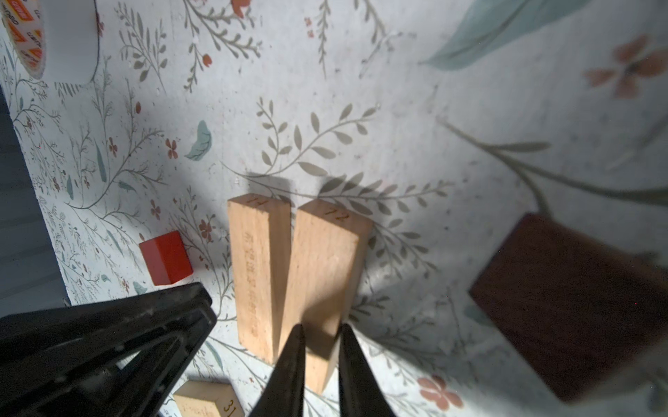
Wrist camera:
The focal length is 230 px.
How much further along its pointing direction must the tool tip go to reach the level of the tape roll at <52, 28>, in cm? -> approximately 10.5 centimetres
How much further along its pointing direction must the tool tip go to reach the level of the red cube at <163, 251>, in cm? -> approximately 6.0 centimetres
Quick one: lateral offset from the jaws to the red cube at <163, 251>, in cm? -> left: 9.9 centimetres
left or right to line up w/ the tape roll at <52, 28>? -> left
